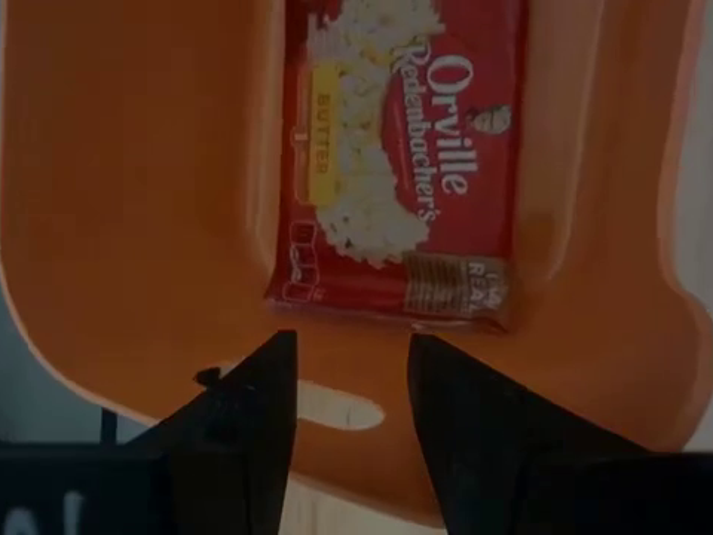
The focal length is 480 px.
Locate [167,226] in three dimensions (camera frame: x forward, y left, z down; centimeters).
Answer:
(19.4, 7.9, -1.7)

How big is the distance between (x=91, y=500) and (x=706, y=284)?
18.3 cm

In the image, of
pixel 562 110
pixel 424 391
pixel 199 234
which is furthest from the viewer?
pixel 199 234

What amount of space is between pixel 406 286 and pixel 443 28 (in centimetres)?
9.4

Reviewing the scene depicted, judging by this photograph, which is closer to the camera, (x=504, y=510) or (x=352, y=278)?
(x=504, y=510)

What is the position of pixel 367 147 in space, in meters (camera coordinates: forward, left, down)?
(0.186, -0.004, -0.046)

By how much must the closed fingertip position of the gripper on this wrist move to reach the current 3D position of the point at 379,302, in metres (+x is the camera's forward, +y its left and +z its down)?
(0.075, -0.007, -0.007)

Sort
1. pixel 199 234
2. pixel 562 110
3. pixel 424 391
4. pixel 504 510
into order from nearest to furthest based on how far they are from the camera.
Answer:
1. pixel 504 510
2. pixel 424 391
3. pixel 562 110
4. pixel 199 234

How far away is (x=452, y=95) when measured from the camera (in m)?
0.176

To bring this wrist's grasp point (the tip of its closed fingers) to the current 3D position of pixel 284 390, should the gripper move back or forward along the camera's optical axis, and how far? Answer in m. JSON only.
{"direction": "back", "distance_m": 0.029}

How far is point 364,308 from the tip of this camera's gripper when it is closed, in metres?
0.077

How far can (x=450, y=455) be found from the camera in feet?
0.273

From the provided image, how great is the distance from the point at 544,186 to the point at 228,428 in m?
0.148

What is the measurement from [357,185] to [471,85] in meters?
0.054

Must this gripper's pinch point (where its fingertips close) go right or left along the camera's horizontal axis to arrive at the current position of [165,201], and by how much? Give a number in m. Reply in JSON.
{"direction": "left", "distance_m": 0.080}

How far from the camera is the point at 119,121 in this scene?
0.170 m

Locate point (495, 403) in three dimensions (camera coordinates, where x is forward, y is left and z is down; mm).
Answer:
(72, -20, 20)

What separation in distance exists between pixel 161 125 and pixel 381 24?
0.307 feet

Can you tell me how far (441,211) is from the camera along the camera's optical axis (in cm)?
17.8

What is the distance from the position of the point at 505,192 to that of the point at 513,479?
4.89 inches

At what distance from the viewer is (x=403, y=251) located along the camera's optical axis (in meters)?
0.182

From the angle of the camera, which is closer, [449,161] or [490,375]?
[490,375]

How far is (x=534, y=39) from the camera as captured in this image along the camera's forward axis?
0.172 metres

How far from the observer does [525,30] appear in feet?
0.560

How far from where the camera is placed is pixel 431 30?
0.583 ft

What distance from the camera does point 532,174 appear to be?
17.5 centimetres
